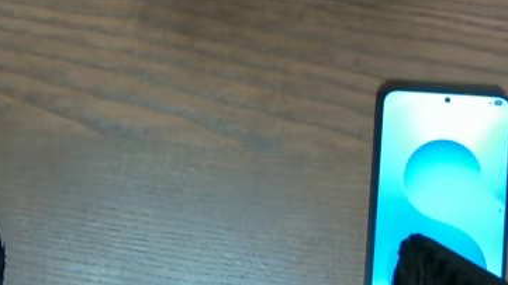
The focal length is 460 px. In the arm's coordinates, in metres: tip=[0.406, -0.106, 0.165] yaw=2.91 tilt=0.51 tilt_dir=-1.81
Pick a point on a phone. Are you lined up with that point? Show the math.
Phone: at (442, 141)
Spot straight below the gripper: (194, 174)
Offset right in the image ≈ 0.140 m
Offset up in the image ≈ 0.021 m
Image right, in the arm's axes = (cos(yaw), sin(yaw)) = (cos(2.91), sin(2.91)) = (-0.973, 0.230)
Image up, in the arm's axes = (-sin(yaw), cos(yaw)) = (-0.230, -0.973)
Move = offset right × image right + offset up × image up = 0.140 × (-0.973, 0.230) + 0.021 × (-0.230, -0.973) = (-0.141, 0.012) m
New position = tip + move = (0.406, -0.106) + (-0.141, 0.012) = (0.265, -0.094) m
Distance to move = √((-0.141)² + 0.012²) = 0.142 m
Lined up (within 0.02 m)? 0.142 ≥ 0.02, so no
